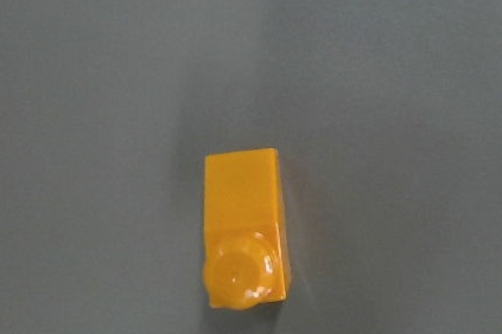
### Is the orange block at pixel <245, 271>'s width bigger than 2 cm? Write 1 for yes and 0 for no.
1

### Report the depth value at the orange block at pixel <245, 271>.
20.4 cm

